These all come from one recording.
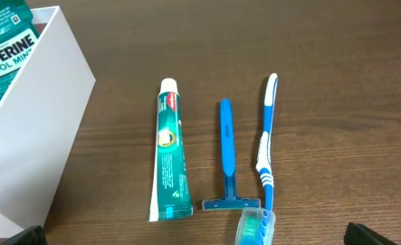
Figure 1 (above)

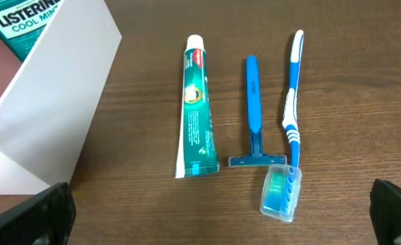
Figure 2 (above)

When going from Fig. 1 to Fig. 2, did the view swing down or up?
Down.
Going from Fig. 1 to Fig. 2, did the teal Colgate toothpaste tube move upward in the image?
Yes.
